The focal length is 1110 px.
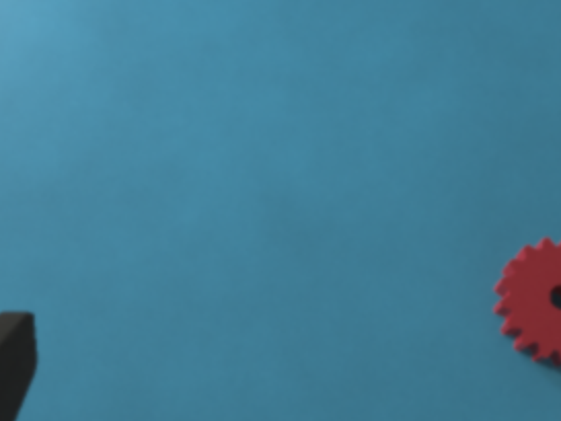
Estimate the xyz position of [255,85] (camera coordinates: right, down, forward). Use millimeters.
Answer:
(-10, -52, 454)

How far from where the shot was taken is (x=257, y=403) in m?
0.422

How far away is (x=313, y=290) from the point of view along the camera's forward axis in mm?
432

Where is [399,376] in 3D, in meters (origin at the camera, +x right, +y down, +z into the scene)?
(0.045, 0.062, 0.423)

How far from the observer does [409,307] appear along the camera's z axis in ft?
1.409

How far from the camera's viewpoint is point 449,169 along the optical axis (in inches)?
17.45

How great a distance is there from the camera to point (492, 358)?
0.424 meters

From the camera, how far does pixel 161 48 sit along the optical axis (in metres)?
0.459

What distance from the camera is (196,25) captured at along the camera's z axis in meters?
0.461

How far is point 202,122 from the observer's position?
0.450m

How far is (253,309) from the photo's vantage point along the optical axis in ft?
1.413
